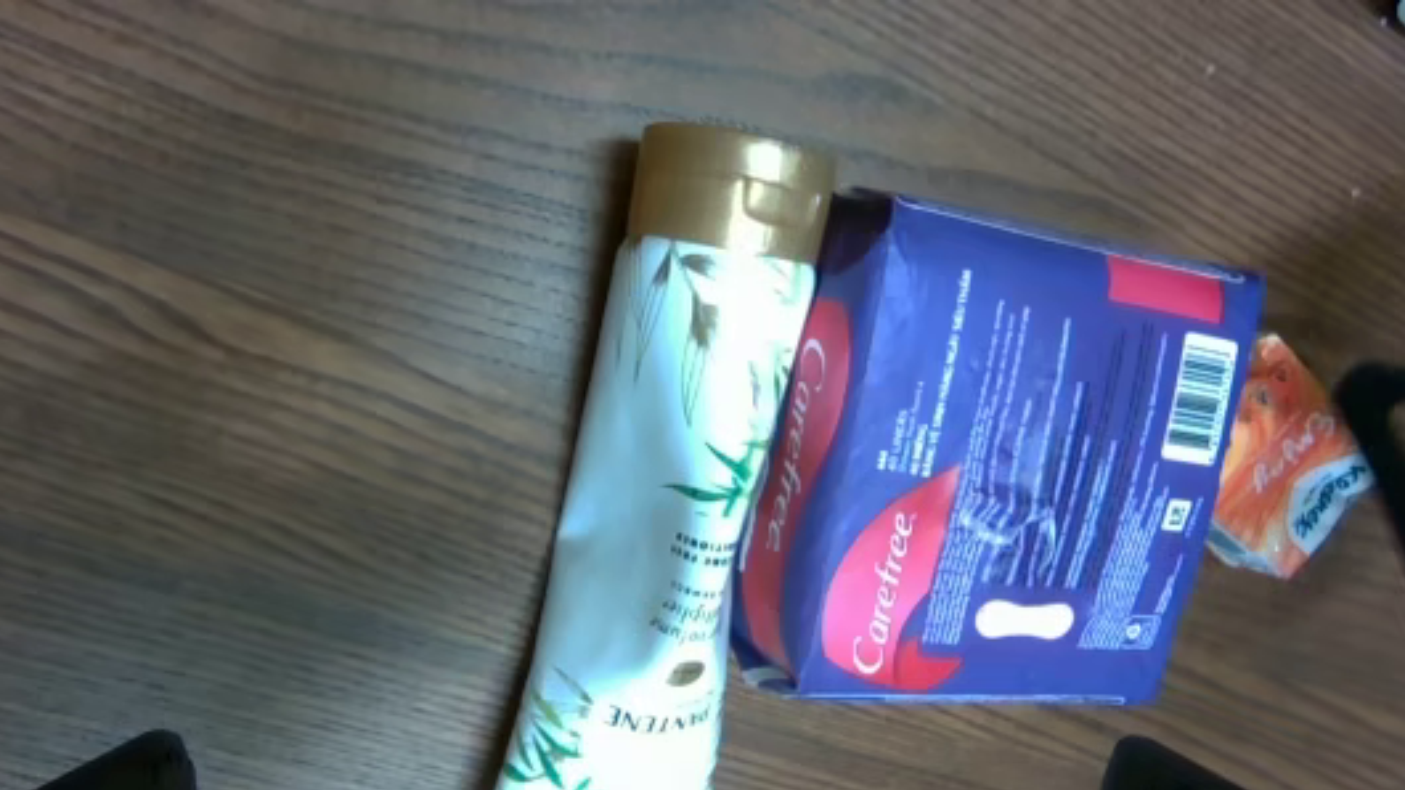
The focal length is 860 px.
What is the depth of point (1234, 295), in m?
0.220
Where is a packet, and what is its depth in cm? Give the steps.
Location: (1294, 475)
Edges: (1271, 573), (1320, 388)
Apparent size = √((1320 - 1271)² + (573 - 388)²) = 191 px
Actual size ≈ 5.9 cm
Depth = focal length × actual size / apparent size = 860 × 5.9 / 191 = 26.6 cm
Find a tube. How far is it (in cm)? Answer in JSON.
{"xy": [605, 786], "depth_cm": 22.8}
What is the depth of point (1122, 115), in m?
0.260
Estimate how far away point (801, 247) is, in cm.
19.4
